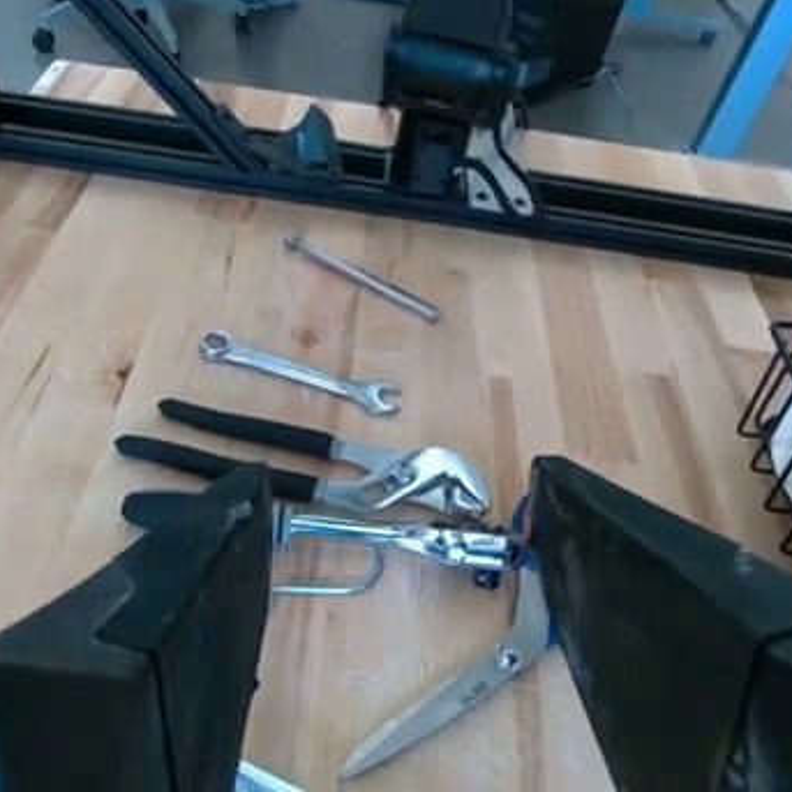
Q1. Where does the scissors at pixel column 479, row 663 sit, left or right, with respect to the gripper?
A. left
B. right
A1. B

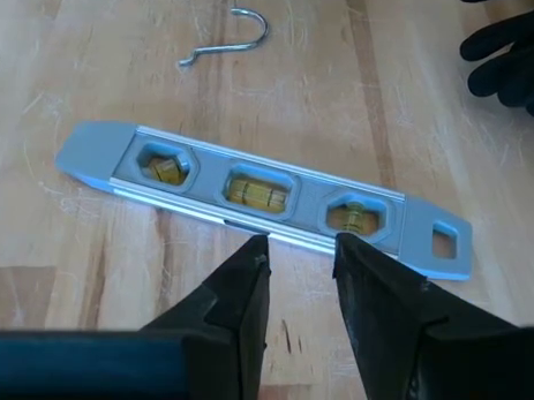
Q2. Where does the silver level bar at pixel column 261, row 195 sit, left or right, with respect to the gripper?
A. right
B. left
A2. B

